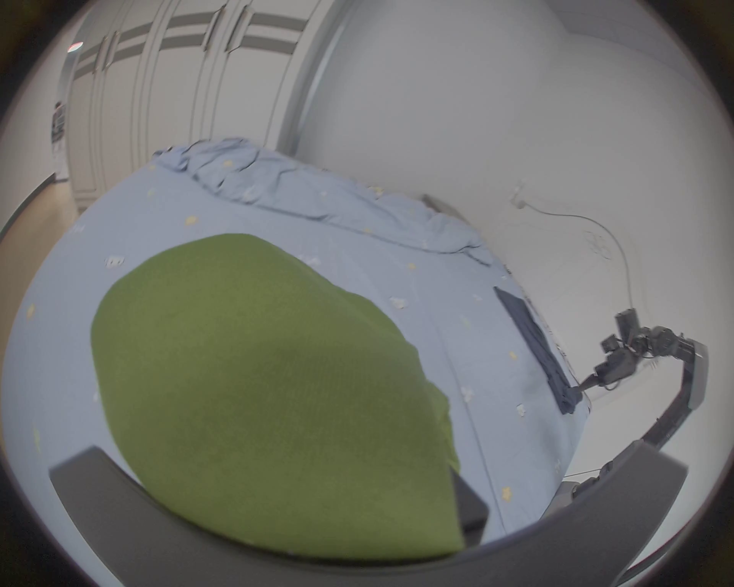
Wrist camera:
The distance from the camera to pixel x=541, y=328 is 0.841 m.
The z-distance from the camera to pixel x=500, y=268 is 1.155 m.
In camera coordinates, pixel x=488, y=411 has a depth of 0.354 m.
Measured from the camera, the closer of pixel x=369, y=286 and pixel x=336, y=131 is pixel x=369, y=286.
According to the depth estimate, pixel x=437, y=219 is 0.882 m from the camera.
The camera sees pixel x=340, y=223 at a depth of 0.583 m.
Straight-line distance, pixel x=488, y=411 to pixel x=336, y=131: 1.697 m.
